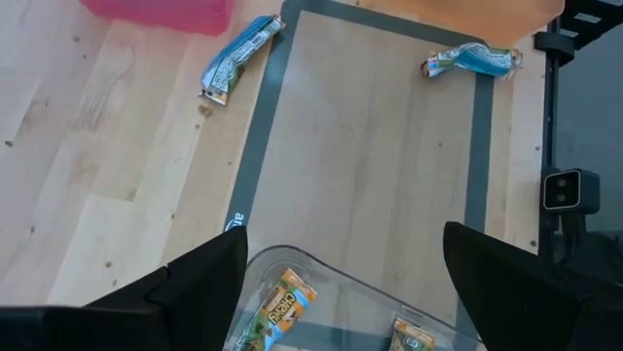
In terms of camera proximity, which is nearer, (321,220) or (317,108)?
(321,220)

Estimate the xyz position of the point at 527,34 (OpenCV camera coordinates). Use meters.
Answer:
(0.279, -0.189, 0.408)

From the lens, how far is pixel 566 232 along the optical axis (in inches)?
14.29

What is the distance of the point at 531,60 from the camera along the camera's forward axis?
432 millimetres

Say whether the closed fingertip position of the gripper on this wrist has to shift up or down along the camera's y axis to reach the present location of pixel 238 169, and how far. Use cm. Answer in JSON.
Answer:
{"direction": "up", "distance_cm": 3.0}

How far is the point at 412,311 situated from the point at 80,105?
435 millimetres

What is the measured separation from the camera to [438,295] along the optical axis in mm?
349

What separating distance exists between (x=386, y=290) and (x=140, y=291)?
32.0cm

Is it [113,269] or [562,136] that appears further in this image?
[562,136]

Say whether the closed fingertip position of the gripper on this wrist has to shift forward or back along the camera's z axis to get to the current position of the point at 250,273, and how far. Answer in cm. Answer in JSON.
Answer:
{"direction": "forward", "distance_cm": 22.3}

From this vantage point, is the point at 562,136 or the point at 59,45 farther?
the point at 562,136

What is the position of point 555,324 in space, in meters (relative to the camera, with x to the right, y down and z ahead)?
(0.048, 0.029, 0.062)

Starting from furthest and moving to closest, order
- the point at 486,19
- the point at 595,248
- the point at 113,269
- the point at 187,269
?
the point at 486,19, the point at 595,248, the point at 113,269, the point at 187,269

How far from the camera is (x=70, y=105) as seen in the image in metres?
0.35

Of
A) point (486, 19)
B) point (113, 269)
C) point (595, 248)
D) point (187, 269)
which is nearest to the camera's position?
point (187, 269)

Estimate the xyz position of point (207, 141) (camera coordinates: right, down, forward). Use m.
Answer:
(-0.121, -0.042, 0.359)

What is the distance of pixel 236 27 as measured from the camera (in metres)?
0.39

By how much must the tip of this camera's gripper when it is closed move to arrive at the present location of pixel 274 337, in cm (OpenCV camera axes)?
(-4.7, 12.9, 18.4)

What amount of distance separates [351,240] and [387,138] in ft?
0.43

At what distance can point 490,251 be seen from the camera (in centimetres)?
8.1

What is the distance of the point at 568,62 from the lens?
45.6 cm

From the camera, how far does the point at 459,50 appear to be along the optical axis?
0.39 metres

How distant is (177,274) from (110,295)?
13 millimetres

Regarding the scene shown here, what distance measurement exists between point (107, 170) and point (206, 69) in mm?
155

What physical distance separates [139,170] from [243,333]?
0.21m

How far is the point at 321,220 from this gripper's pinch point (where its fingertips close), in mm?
245

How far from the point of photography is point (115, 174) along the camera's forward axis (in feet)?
1.11
